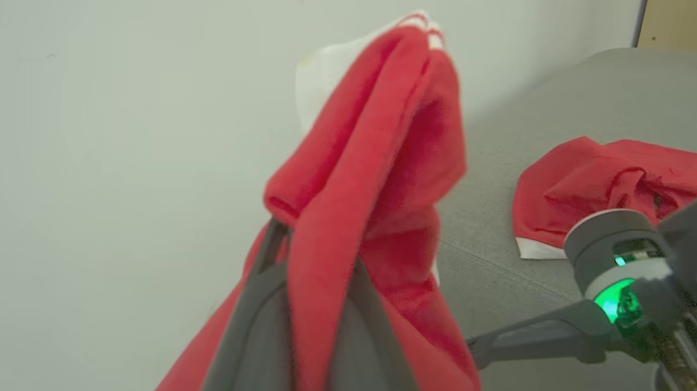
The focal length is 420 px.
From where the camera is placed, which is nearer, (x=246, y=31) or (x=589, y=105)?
(x=246, y=31)

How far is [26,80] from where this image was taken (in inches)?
14.21

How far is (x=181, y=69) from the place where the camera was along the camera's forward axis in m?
0.463

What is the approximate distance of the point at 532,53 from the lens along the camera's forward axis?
107.6cm

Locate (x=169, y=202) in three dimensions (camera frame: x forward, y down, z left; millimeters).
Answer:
(513, 10, 224)

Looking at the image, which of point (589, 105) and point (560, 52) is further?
point (560, 52)

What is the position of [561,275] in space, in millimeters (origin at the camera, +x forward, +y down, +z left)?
(455, 81, -218)

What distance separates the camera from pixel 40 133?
386 mm

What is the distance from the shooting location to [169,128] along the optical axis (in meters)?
0.479

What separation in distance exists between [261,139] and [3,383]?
414 mm

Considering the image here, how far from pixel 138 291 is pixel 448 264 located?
15.29 inches

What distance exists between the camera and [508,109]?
0.816 metres

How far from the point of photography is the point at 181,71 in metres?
0.464

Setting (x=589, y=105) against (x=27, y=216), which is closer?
(x=27, y=216)

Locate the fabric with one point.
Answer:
[381, 137]

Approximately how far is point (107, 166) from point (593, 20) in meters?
1.440

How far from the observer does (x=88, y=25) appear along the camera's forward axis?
379 mm

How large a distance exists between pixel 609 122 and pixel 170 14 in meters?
0.671
